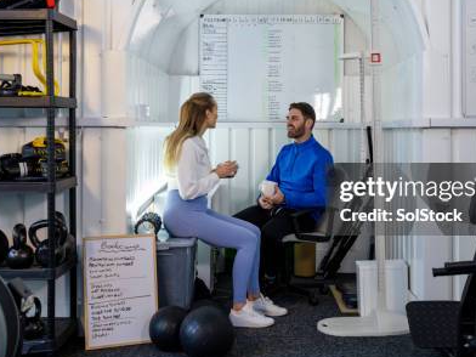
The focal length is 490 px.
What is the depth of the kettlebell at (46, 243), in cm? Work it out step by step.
Edges: (56, 211), (56, 264)
True span: about 27.6 cm
Span in pixels = 264 - 211 = 53 px
Depth = focal length * true span / span in pixels = 490 * 27.6 / 53 = 255.2 cm
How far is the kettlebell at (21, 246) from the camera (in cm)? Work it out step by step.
Edges: (20, 223), (19, 268)
True span: about 23.2 cm
Span in pixels = sqrt((20 - 19)^2 + (268 - 223)^2) = 45 px
Depth = focal length * true span / span in pixels = 490 * 23.2 / 45 = 252.6 cm
